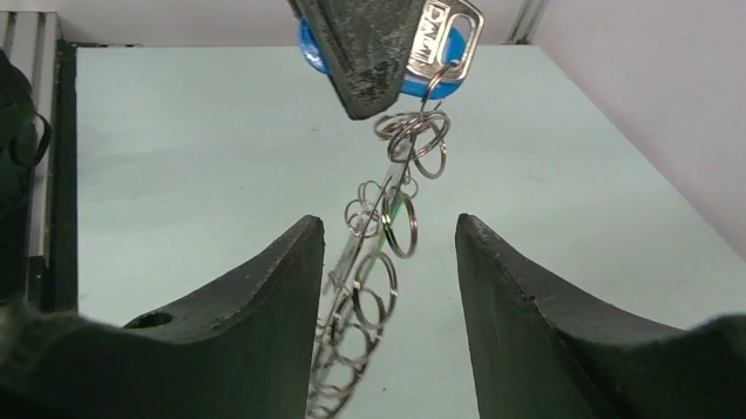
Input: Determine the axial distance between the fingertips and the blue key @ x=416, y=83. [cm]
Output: 2.4cm
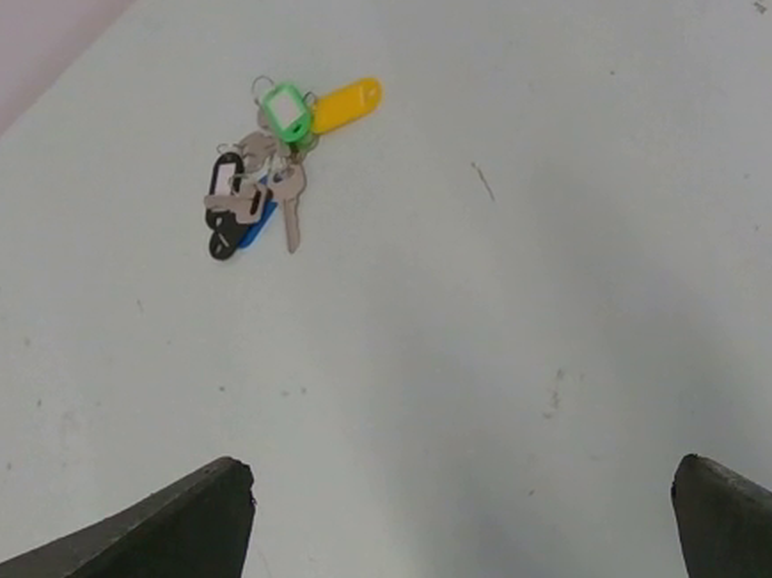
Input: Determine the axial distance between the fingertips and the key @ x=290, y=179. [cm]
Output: 27.7cm
